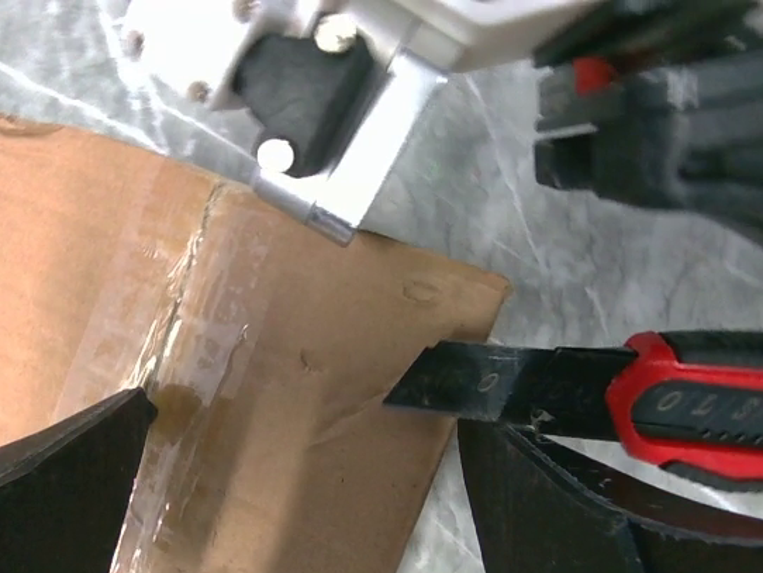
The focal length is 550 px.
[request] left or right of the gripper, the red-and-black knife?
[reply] right
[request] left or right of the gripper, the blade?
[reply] right
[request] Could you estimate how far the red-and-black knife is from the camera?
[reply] 3.9 inches
